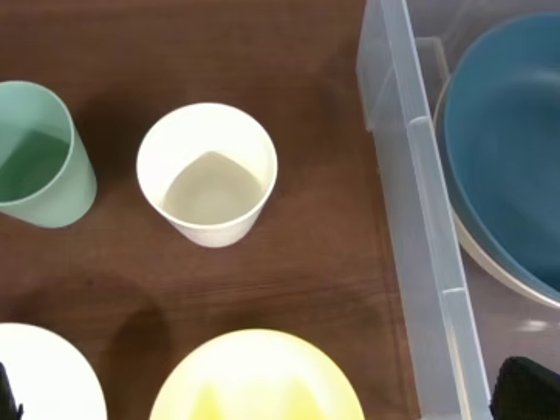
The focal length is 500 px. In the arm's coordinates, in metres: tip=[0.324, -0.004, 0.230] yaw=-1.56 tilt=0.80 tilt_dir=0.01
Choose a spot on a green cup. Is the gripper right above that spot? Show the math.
Green cup: at (13, 153)
Spot straight below the gripper: (256, 389)
Offset right in the image ≈ -0.167 m
Offset up in the image ≈ 0.150 m
Image right, in the arm's axes = (cos(yaw), sin(yaw)) = (cos(-1.56), sin(-1.56)) = (0.011, -1.000)
Image up, in the arm's axes = (-sin(yaw), cos(yaw)) = (1.000, 0.011)
Move = offset right × image right + offset up × image up = -0.167 × (0.011, -1.000) + 0.150 × (1.000, 0.011) = (0.148, 0.169) m
Target = tip + move = (0.324, -0.004) + (0.148, 0.169) = (0.472, 0.165) m
Distance to move = √(0.148² + 0.169²) = 0.225 m
Lined up (within 0.02 m)? 0.225 ≥ 0.02, so no
